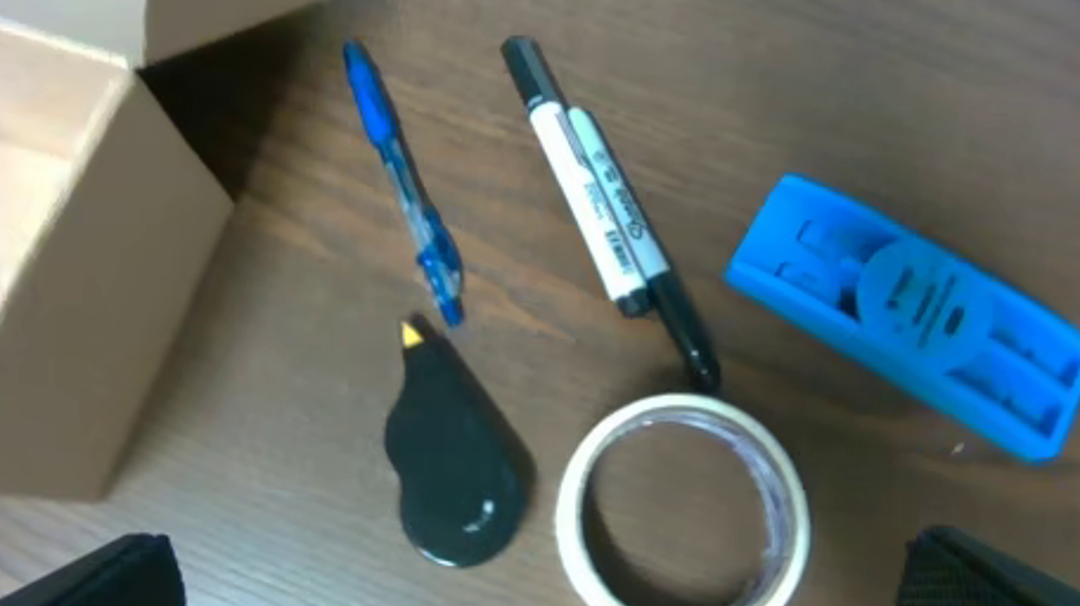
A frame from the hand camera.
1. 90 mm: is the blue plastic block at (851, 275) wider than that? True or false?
false
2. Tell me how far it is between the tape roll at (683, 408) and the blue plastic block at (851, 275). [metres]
0.089 m
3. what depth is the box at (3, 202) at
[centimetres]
32.8 cm
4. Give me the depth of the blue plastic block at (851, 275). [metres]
0.307 m
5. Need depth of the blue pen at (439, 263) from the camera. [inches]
12.5 in
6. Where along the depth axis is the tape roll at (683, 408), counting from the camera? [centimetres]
28.9 cm
